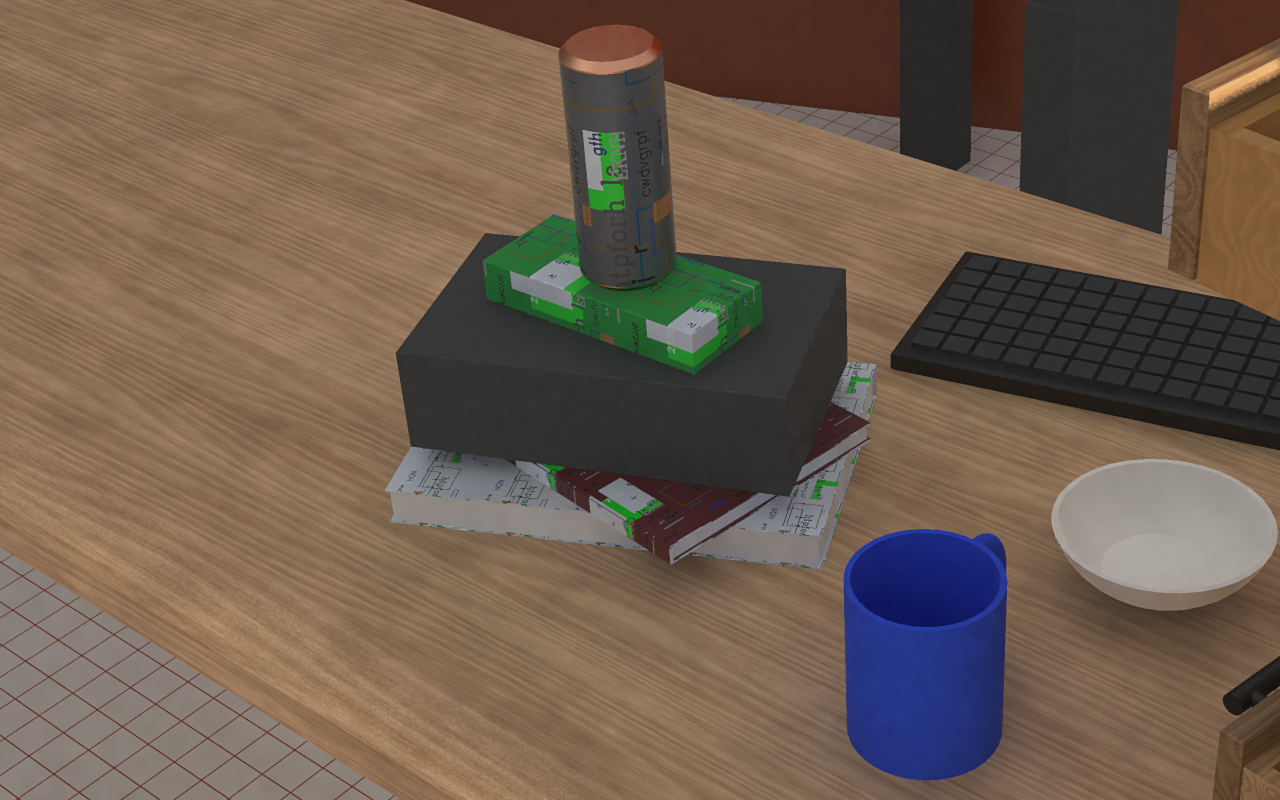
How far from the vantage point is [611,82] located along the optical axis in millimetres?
1051

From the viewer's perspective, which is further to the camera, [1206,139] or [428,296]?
[428,296]

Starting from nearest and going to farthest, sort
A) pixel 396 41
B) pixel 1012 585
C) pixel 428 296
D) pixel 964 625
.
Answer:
1. pixel 964 625
2. pixel 1012 585
3. pixel 428 296
4. pixel 396 41

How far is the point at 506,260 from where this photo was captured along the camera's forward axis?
116.1 cm

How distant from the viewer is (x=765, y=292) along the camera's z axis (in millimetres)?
1163

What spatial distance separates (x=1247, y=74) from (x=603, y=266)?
44.1cm

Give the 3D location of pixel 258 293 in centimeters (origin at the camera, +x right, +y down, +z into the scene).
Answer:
(-25.5, -7.1, 139.9)

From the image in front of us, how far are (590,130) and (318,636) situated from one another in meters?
0.299

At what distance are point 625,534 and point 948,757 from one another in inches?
8.93

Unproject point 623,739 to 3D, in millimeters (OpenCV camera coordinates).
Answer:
(-8, 165, 1016)

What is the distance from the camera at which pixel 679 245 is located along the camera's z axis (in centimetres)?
141.1

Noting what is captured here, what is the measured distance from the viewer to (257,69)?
5.572 ft

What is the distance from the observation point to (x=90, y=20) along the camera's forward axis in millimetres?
1808

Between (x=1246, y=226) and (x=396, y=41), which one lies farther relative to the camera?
(x=396, y=41)

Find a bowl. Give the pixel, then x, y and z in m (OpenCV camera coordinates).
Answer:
[1163,532], at (0.278, 0.070, 1.111)

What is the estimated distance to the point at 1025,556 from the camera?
3.643ft

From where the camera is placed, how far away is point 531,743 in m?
1.019

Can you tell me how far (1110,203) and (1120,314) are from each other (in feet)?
4.483
